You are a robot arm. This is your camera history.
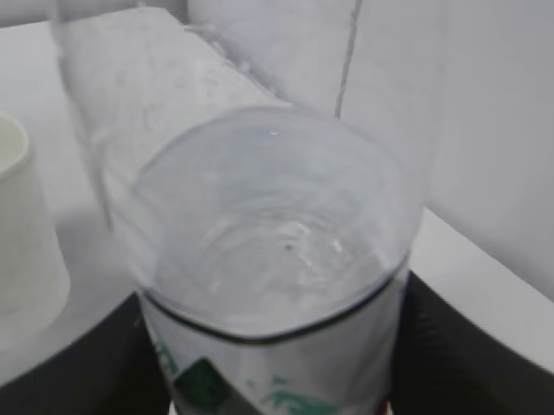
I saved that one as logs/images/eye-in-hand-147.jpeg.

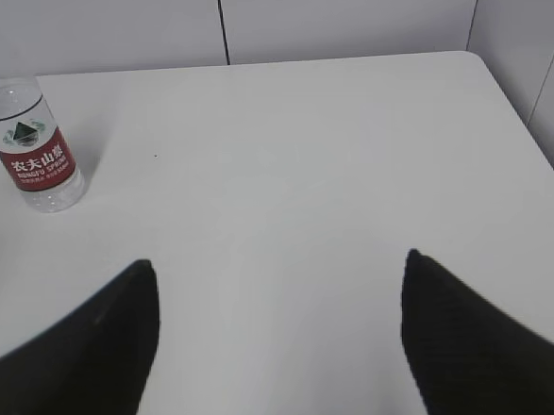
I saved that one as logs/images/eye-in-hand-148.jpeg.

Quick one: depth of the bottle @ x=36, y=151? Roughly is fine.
The range from the camera to the bottle @ x=36, y=151 is 44 cm.
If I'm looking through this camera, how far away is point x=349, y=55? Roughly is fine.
Along the camera's viewing axis, point x=349, y=55 is 71 cm out.
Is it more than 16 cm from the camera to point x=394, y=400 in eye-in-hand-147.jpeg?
no
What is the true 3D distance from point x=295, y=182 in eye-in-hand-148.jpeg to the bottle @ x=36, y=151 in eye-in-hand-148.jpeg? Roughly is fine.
As the crow flies, point x=295, y=182 in eye-in-hand-148.jpeg to the bottle @ x=36, y=151 in eye-in-hand-148.jpeg is 25 cm.
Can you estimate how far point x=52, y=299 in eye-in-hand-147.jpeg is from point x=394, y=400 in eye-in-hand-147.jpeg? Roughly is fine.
Measured point to point, point x=394, y=400 in eye-in-hand-147.jpeg and point x=52, y=299 in eye-in-hand-147.jpeg are 26 cm apart.
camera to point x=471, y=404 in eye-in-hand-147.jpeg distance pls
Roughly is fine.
From where the picture was taken, point x=471, y=404 in eye-in-hand-147.jpeg is about 6 cm away.
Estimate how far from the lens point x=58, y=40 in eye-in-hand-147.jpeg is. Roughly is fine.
The range from the camera to point x=58, y=40 in eye-in-hand-147.jpeg is 57 cm.
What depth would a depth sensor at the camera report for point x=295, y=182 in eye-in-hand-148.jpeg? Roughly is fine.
Looking through the camera, point x=295, y=182 in eye-in-hand-148.jpeg is about 50 cm away.
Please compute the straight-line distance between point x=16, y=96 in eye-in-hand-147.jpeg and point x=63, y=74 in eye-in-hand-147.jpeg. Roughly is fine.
The segment joining point x=16, y=96 in eye-in-hand-147.jpeg and point x=63, y=74 in eye-in-hand-147.jpeg has a length of 5 cm.
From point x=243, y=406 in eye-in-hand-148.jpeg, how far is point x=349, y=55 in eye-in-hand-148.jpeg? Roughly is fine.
In the real scene, point x=243, y=406 in eye-in-hand-148.jpeg and point x=349, y=55 in eye-in-hand-148.jpeg are separated by 55 cm, point to point.
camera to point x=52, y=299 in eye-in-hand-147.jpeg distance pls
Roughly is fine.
Measured from the camera, point x=52, y=299 in eye-in-hand-147.jpeg is 30 cm away.
